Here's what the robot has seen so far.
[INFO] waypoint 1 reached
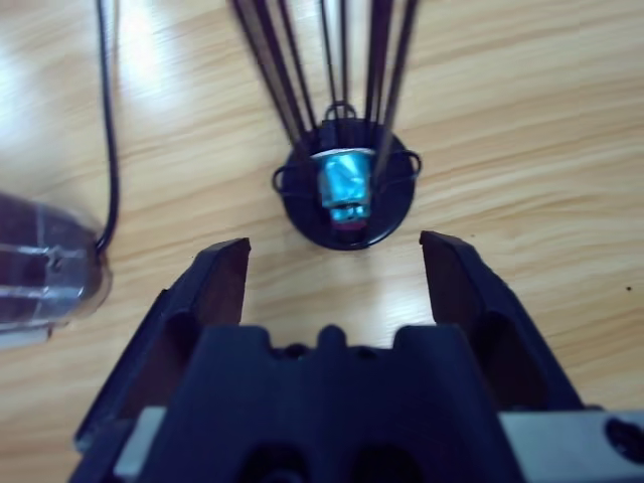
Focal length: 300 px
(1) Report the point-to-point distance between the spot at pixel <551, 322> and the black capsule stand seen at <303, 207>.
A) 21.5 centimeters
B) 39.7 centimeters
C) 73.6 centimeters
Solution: A
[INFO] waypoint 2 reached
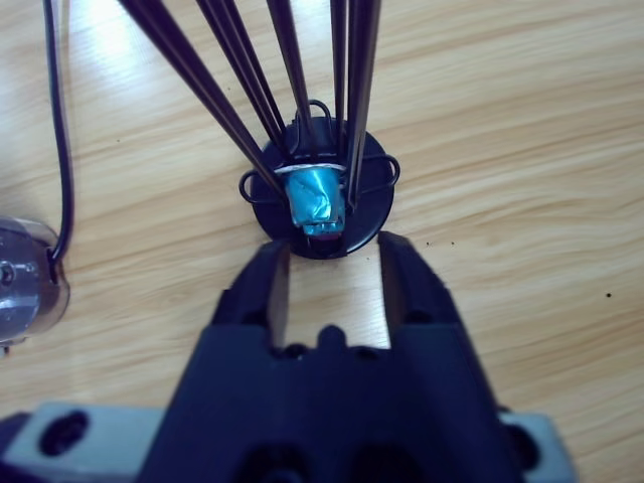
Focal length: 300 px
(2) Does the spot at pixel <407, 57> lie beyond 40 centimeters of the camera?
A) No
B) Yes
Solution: A
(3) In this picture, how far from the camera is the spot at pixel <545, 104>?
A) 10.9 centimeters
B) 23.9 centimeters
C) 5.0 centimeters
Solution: B
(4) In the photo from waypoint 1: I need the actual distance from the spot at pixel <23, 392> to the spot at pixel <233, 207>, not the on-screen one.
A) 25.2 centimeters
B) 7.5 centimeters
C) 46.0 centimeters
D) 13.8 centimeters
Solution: A
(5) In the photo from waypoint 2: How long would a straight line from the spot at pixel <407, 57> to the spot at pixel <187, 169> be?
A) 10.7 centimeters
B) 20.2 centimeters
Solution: B
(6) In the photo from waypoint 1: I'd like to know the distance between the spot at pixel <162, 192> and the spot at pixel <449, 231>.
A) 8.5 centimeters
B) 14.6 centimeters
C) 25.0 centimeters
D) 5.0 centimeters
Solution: C
